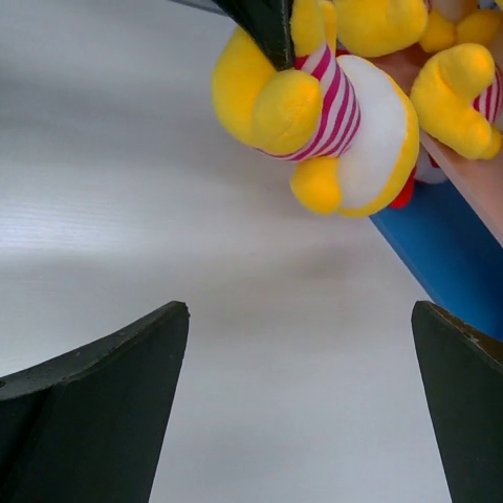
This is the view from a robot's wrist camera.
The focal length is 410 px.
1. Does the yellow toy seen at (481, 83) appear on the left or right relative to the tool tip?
right
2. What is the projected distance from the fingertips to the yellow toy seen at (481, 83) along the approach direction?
254 mm
